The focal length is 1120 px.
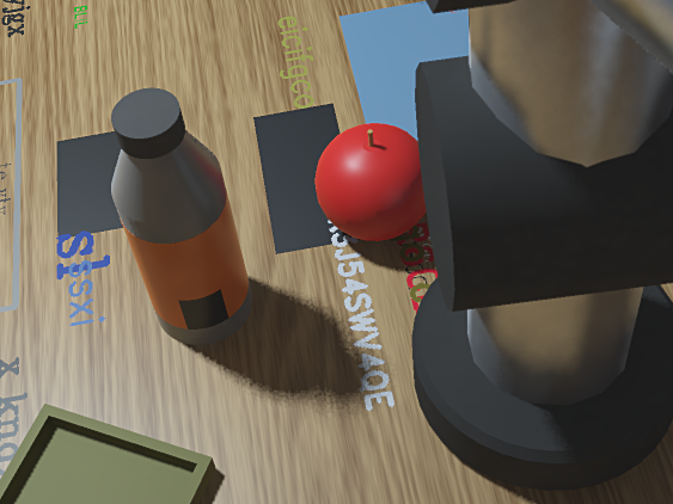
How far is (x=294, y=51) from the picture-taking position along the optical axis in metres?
0.70

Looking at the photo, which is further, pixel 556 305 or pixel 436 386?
pixel 436 386

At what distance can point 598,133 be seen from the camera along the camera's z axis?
374mm

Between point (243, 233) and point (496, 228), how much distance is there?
256mm

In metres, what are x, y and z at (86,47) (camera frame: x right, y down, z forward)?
(-0.162, -0.133, 0.724)

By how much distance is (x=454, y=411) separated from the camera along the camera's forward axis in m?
0.50

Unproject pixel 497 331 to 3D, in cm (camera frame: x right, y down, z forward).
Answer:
(6.8, 3.3, 47.3)

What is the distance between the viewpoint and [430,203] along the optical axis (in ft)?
1.48

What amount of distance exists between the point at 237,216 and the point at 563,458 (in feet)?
0.77

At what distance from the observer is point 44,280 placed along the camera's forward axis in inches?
24.05

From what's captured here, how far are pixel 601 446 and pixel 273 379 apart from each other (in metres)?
0.17

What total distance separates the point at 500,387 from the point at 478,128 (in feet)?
0.53

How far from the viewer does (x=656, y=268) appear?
15.95 inches

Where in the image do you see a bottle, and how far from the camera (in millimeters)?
[178, 221], 497 millimeters

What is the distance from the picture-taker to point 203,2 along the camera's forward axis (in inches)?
29.14

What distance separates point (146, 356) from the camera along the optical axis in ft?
1.89
